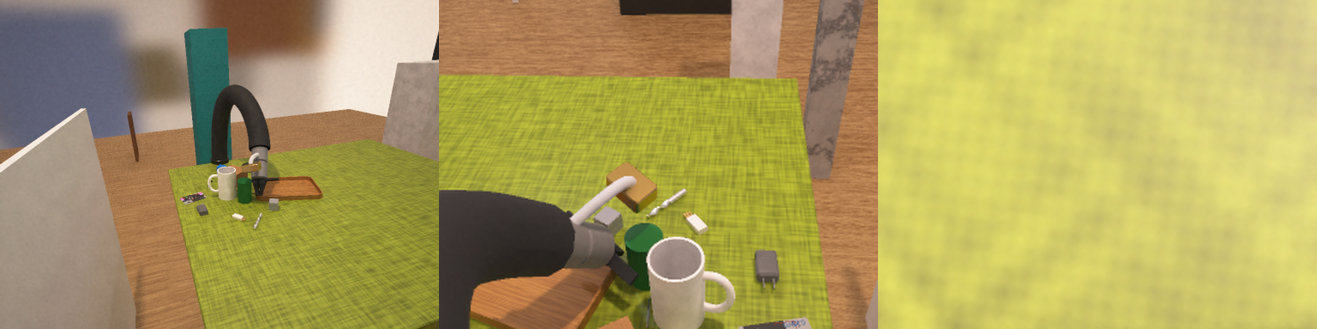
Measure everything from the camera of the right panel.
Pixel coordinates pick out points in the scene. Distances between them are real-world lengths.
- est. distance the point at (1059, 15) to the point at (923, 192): 0.02 m
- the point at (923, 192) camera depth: 0.13 m
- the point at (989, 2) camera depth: 0.13 m
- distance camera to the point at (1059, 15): 0.12 m
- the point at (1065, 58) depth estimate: 0.12 m
